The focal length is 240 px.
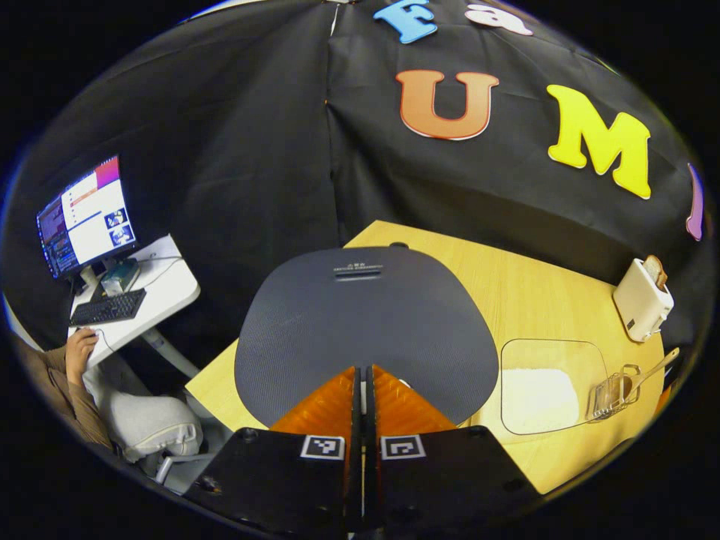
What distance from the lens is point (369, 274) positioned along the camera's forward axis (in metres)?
0.240

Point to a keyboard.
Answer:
[108, 307]

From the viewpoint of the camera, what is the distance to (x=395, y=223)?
32.02 inches

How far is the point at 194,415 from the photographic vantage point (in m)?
0.501

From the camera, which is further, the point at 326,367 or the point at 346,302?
the point at 346,302

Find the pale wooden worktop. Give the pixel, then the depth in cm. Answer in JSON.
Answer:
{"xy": [526, 292], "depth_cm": 47.0}

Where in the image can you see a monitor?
(85, 216)

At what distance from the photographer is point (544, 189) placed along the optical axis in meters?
0.447

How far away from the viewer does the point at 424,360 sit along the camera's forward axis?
0.515 feet

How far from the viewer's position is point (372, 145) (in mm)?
677

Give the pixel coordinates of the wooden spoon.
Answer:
(654, 367)

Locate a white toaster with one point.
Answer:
[643, 298]

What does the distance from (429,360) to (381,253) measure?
153 mm

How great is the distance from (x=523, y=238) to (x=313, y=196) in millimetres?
745

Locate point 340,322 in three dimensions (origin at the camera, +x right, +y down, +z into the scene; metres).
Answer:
(-0.016, 0.049, 0.191)

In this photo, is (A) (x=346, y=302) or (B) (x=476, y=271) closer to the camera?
(A) (x=346, y=302)

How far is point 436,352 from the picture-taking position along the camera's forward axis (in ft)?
0.533

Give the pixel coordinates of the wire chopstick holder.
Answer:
[610,396]

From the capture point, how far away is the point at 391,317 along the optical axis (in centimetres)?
19.3

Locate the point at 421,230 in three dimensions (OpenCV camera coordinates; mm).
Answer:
(201, -146, 746)

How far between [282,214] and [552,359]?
95.4cm

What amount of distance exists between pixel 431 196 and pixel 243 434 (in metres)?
0.740

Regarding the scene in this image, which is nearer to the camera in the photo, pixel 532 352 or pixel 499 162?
pixel 532 352
